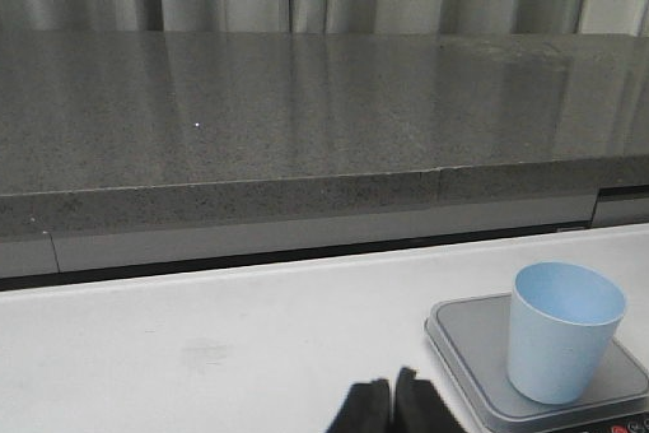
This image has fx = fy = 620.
The longest visible dimension of the cup is 10.1 cm.
The cup is at a depth of 46.4 cm.
The true width of the cup is 6.7 cm.
